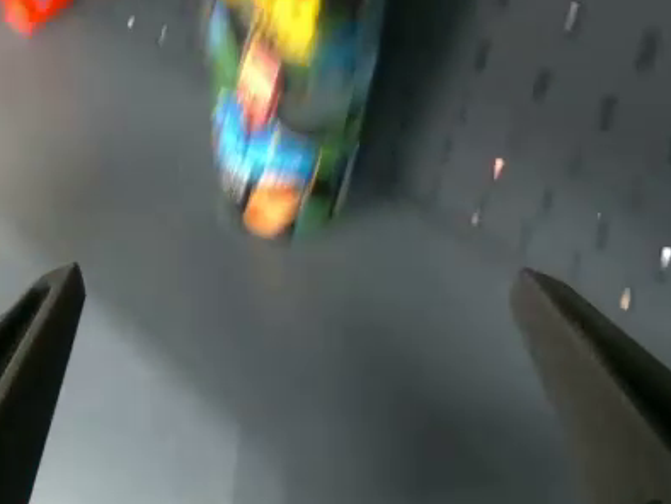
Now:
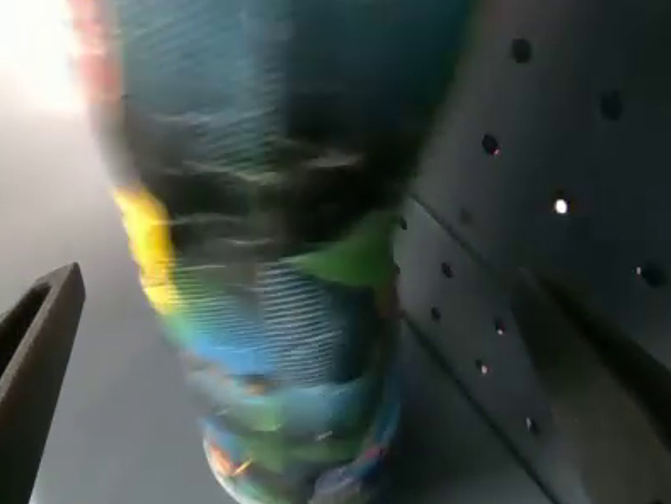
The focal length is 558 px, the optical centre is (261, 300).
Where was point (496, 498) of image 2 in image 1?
[395, 212]
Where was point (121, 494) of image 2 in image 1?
[163, 295]
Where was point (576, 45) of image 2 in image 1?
out of view
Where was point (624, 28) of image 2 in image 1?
out of view
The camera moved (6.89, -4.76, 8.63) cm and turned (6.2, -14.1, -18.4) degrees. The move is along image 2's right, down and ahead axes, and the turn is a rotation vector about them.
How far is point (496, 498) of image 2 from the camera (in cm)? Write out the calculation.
Match in image 1: (395, 212)
Lens distortion: small
With the camera's turn undone = (395, 212) rotated by (-6.2, 14.1, 18.4) degrees = (563, 341)
Shift in y = 341 - 498 = -157 px
Pixels from centre = 341 - 300 = 41 px
Depth = (focal length * move down - pixels from centre * move ahead) / shift = (558 * (-4.76) - 41 * 8.63) / (-157) = (-2656.08 - 353.83) / (-157) = -3009.91 / (-157) = 19.2 cm
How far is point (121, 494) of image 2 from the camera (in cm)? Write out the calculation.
Match in image 1: (163, 295)
Lens distortion: small
With the camera's turn undone = (163, 295) rotated by (-6.2, 14.1, 18.4) degrees = (296, 346)
Shift in x = 296 - 121 = 175 px
Pixels from centre = 296 - 261 = 35 px
Depth = (focal length * move right - pixels from centre * move ahead) / shift = (558 * 6.89 - 35 * 8.63) / 175 = (3844.62 - 302.05) / 175 = 3542.57 / 175 = 20.2 cm
